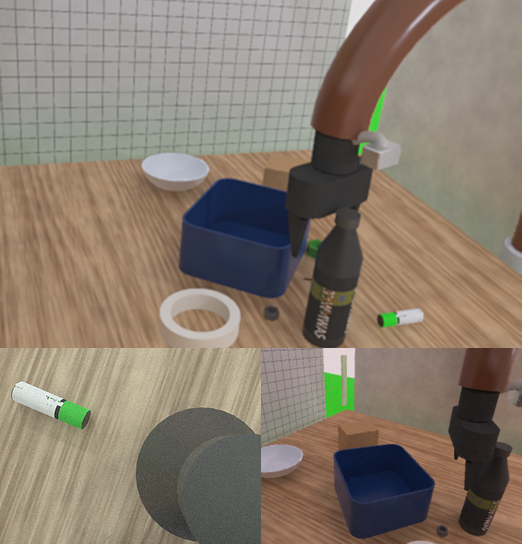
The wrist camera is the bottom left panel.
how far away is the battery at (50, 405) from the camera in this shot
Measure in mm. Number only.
232
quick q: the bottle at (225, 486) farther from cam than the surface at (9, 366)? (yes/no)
No
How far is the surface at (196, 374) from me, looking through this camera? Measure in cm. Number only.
24.1
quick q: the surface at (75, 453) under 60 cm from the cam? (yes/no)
Yes
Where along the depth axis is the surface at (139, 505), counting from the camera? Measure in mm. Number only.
245
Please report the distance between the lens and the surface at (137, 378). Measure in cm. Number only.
24.5
